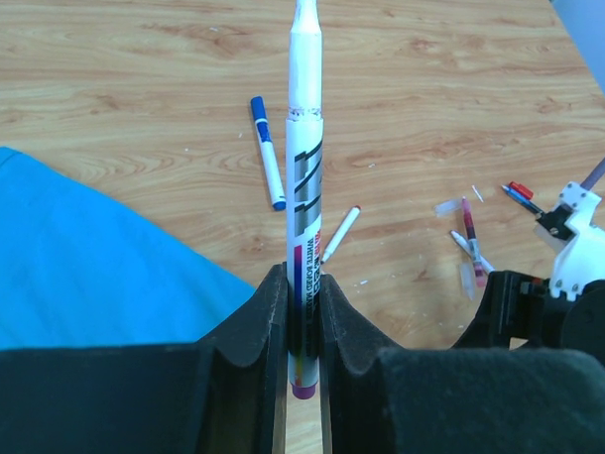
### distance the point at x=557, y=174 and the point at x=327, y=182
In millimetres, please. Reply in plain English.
The distance of the point at x=557, y=174 from the point at x=327, y=182 is about 378 mm.

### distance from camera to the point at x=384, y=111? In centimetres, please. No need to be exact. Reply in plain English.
In camera coordinates, the point at x=384, y=111 has a depth of 53 cm.

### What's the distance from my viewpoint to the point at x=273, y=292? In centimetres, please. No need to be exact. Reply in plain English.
The range from the camera to the point at x=273, y=292 is 12 cm.

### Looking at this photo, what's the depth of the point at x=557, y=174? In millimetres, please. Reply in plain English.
The camera sees the point at x=557, y=174 at a depth of 578 mm.

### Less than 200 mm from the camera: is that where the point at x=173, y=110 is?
No.

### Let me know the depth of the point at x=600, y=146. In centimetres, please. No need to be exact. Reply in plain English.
The distance from the camera to the point at x=600, y=146 is 63 cm.

